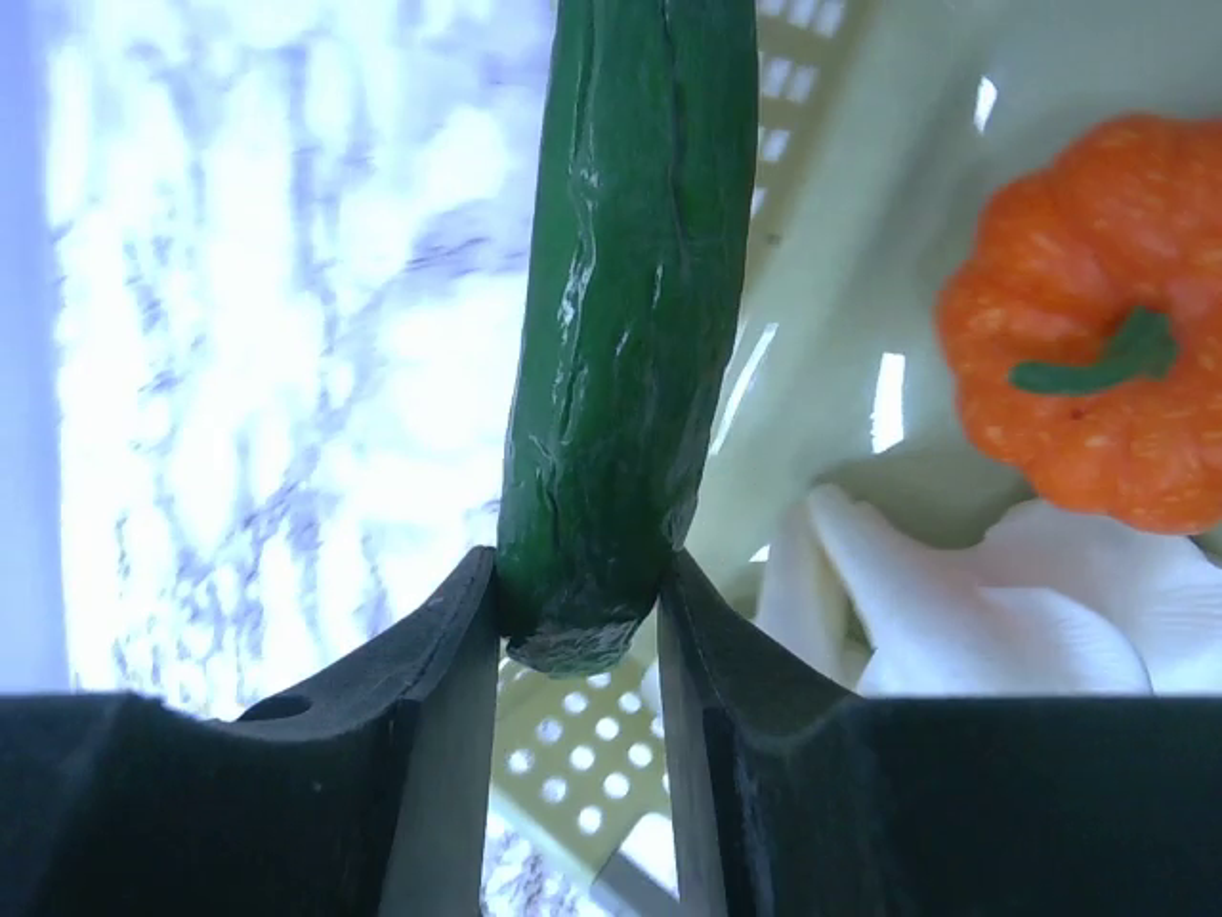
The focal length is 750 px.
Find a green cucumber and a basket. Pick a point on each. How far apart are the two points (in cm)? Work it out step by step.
Green cucumber: pixel (652, 115), depth ≈ 8.9 cm
Basket: pixel (579, 759), depth ≈ 25.1 cm
Gap across the image ≈ 14.2 cm
Depth gap = 25.1 - 8.9 = 16.2 cm
Total distance = sqrt(gap across the image^2 + depth gap^2) = sqrt(14.2^2 + 16.2^2) = 21.5 cm
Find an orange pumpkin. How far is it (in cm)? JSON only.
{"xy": [1079, 316], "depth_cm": 14.6}
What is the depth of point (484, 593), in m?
0.115
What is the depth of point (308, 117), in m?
0.302
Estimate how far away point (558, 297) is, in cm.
9.9
